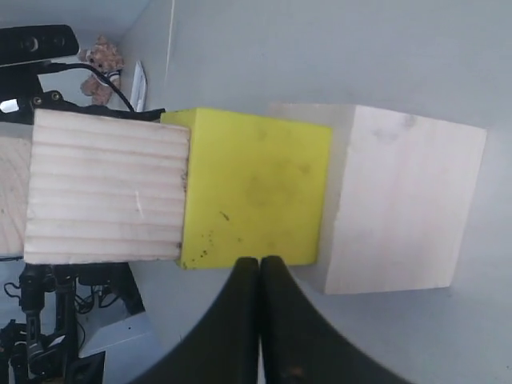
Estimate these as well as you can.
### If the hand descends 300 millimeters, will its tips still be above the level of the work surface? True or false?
false

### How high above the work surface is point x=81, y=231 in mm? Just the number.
178

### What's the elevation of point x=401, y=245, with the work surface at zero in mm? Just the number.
42

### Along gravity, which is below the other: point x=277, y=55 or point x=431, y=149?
point x=277, y=55

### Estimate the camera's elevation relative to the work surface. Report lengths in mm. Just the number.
187

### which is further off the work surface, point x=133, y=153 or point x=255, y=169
point x=133, y=153

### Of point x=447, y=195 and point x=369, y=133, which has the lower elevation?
point x=447, y=195

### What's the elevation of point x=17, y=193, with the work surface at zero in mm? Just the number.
198

